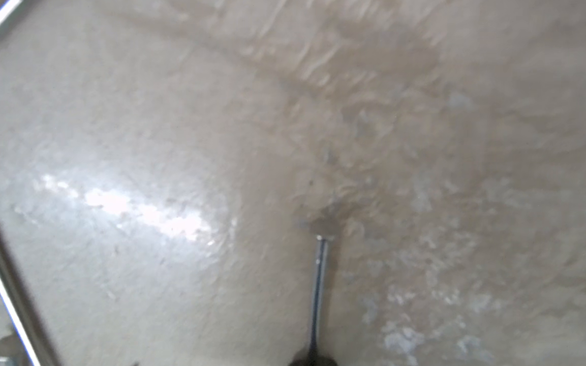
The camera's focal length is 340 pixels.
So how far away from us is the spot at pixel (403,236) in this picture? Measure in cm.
about 8.0cm
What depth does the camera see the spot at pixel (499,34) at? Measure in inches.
about 2.5in
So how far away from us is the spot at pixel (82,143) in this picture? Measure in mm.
about 76mm
